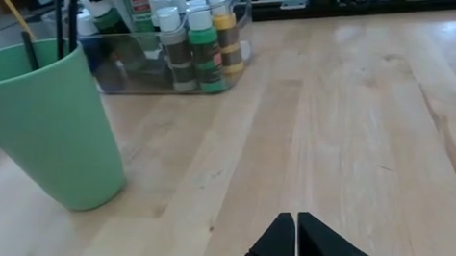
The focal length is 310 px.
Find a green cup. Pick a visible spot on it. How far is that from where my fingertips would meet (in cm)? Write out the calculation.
Where the fingertips would meet: at (292, 223), depth ~ 11.0 cm
Green cup: at (39, 117), depth ~ 19.9 cm
Ahead = object depth - fingertip depth = 19.9 - 11.0 = 8.9 cm
Right of the fingertips ~ -15.4 cm
Down from the fingertips ~ -5.2 cm
Straight-line distance = sqrt(ahead**2 + right**2 + down**2) = sqrt(8.9**2 + (-15.4)**2 + (-5.2)**2) = 18.5 cm
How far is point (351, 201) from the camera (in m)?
0.239
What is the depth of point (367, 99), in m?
0.354
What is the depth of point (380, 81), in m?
0.383
